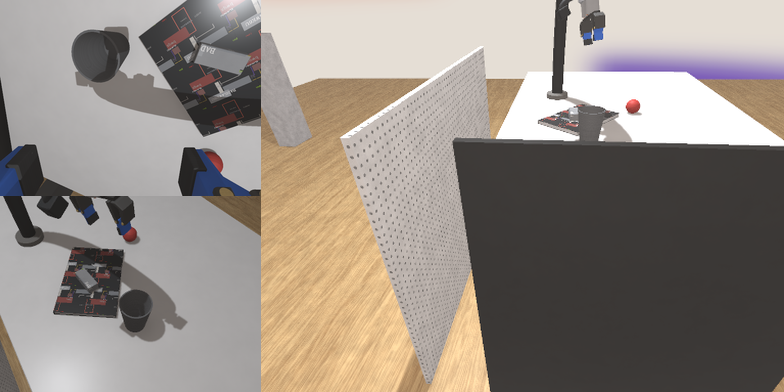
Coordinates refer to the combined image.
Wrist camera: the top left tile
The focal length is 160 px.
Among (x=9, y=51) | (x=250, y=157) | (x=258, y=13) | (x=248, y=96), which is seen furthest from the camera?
(x=9, y=51)

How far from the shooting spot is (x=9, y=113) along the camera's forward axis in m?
0.504

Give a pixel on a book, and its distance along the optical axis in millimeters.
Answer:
(206, 85), 300 millimeters

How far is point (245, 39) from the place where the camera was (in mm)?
254

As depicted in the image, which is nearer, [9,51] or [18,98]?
[9,51]

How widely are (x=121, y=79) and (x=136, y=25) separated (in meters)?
0.113

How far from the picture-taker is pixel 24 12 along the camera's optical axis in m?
0.343

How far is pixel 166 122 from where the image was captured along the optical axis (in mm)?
372

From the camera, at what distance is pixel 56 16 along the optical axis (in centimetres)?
32.8

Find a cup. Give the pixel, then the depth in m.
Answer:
(99, 54), 0.311 m

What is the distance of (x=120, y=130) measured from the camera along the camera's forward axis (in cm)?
41.7

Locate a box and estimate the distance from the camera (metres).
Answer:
(221, 58), 0.253 metres

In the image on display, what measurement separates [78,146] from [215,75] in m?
0.410

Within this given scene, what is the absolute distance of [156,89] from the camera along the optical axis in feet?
1.122

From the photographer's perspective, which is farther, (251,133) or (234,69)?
(251,133)

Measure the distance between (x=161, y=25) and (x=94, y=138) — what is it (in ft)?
1.098

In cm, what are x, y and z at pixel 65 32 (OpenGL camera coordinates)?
(-13.5, 13.6, -33.9)

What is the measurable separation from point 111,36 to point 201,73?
173 millimetres

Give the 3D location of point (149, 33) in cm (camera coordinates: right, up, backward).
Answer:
(3.2, 11.3, -28.6)

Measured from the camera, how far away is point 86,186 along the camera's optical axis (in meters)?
0.573
